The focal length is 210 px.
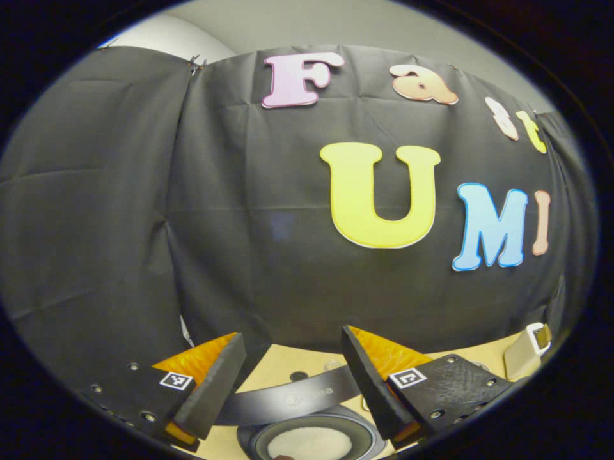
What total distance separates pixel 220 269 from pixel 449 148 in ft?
2.937

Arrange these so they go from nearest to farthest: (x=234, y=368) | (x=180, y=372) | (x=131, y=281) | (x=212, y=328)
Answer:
(x=180, y=372) < (x=234, y=368) < (x=131, y=281) < (x=212, y=328)

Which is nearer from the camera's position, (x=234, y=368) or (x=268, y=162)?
(x=234, y=368)

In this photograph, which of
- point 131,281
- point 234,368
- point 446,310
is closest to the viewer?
point 234,368

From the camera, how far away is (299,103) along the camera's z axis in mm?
568

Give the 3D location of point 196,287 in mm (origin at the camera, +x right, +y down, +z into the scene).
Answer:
(-401, 239, 642)

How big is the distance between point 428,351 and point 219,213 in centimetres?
97.4

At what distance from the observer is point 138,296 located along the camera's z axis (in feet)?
1.506

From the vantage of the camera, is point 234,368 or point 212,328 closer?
point 234,368

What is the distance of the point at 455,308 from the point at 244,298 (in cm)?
75.0

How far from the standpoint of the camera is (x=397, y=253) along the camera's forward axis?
556 mm

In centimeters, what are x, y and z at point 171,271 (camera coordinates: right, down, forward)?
(-48.3, 16.5, 60.5)

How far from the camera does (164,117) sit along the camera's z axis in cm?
51.7

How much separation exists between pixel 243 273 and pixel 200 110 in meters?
0.737

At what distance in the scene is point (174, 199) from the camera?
624 mm

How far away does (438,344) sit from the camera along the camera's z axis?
21.64 inches

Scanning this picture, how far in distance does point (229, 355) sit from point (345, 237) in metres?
0.508

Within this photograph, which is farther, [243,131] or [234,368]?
[243,131]

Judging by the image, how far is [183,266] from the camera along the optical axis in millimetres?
638

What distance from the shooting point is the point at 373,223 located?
1.849 feet

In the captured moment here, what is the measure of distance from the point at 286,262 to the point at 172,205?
48.1 centimetres

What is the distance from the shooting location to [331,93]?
54.5 cm

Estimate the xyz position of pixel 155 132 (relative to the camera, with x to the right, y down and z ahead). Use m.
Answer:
(-0.530, -0.407, 0.499)
